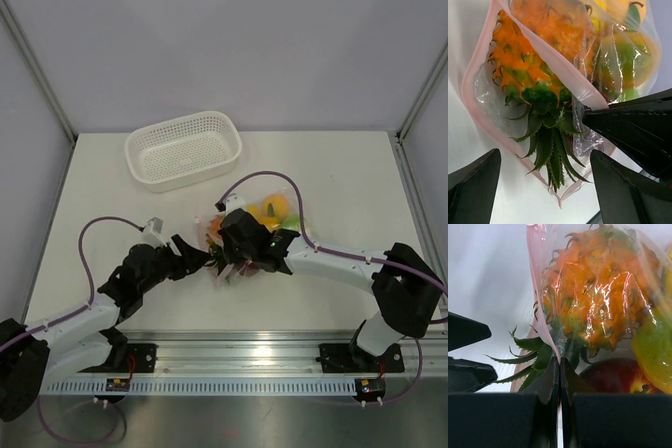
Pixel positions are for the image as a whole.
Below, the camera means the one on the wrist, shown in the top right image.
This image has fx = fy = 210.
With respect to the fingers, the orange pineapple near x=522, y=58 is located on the left.
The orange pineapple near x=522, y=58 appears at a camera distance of 17.2 centimetres.
